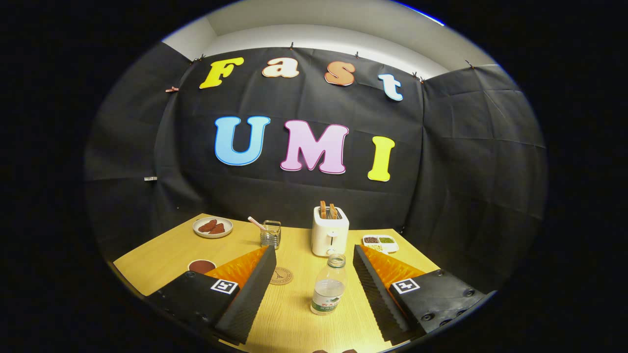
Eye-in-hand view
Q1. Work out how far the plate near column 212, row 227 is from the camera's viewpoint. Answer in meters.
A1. Depth: 0.575 meters.

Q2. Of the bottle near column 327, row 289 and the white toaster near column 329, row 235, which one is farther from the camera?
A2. The white toaster lies farther out.

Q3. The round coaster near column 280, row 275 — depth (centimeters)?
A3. Somewhere near 38.5 centimeters.

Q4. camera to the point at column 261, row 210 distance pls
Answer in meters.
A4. The camera is 0.786 meters from the point at column 261, row 210.

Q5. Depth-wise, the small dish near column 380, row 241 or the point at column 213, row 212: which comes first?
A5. Going with the small dish near column 380, row 241.

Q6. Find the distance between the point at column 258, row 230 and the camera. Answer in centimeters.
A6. Somewhere near 68.0 centimeters.

